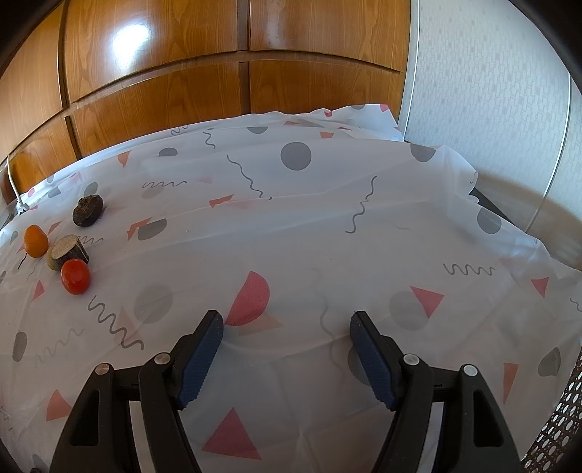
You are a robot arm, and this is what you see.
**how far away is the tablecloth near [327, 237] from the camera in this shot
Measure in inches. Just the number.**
6.5

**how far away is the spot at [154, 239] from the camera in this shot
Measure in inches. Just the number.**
6.4

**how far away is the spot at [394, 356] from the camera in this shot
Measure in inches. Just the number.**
2.9

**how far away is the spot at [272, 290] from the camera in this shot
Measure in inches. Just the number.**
5.2

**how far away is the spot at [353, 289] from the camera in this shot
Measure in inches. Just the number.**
5.3

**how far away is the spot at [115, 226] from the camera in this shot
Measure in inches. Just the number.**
7.0

